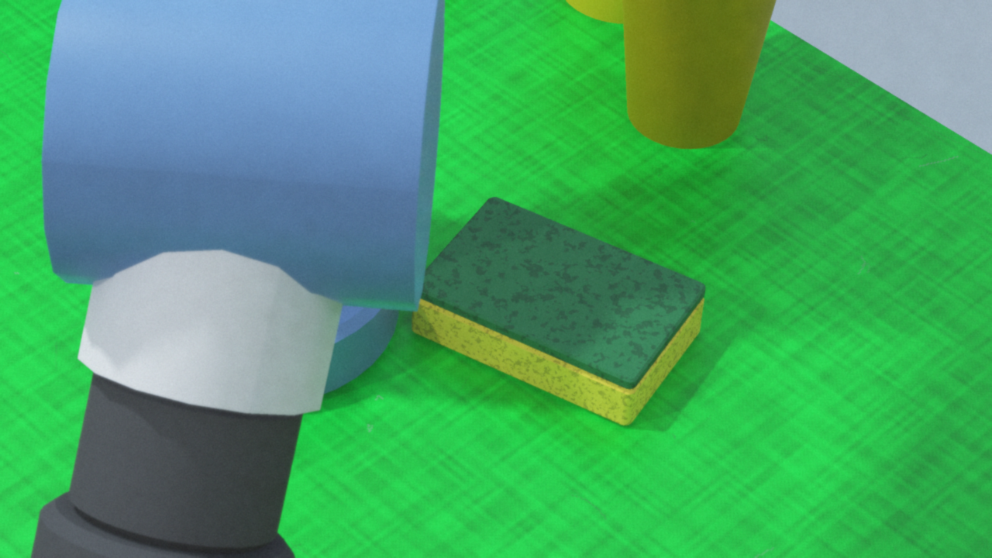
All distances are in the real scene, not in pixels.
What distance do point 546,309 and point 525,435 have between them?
0.053m

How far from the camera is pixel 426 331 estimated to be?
1.050 meters

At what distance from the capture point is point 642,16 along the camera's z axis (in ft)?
3.618

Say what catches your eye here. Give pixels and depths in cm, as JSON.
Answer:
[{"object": "sponge", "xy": [559, 309], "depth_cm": 103.1}]

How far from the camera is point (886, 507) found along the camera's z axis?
0.999 meters

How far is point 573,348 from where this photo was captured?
3.331ft

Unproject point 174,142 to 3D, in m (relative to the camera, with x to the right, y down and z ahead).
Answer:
(-0.082, -0.035, 0.646)

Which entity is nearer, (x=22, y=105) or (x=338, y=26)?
(x=338, y=26)

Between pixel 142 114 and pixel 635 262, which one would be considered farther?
pixel 635 262

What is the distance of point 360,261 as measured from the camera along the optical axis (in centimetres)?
65.8

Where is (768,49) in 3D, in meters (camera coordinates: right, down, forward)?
(0.131, -0.110, 1.207)

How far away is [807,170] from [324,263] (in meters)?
0.521

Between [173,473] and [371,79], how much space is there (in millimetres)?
119

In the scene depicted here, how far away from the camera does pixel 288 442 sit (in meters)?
0.691

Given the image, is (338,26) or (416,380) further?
(416,380)

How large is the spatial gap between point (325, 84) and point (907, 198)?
539 millimetres

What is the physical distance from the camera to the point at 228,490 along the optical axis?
67.7 centimetres

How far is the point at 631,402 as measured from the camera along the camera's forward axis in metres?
1.013
